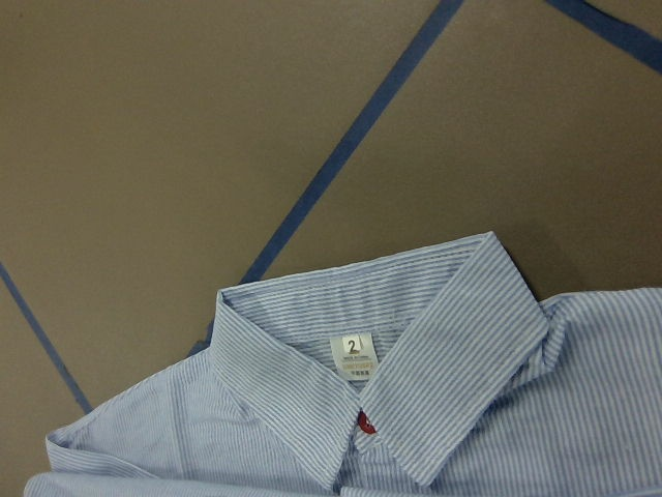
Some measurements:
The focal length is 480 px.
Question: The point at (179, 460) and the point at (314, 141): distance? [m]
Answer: 0.217 m

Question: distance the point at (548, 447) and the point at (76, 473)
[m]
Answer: 0.337 m

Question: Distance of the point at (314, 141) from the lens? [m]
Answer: 0.263 m

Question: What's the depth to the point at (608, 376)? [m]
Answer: 0.198 m

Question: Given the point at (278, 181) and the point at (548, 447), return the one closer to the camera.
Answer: the point at (548, 447)

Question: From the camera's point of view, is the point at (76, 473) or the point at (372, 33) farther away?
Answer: the point at (76, 473)

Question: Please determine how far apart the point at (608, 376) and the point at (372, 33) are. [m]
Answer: 0.194 m

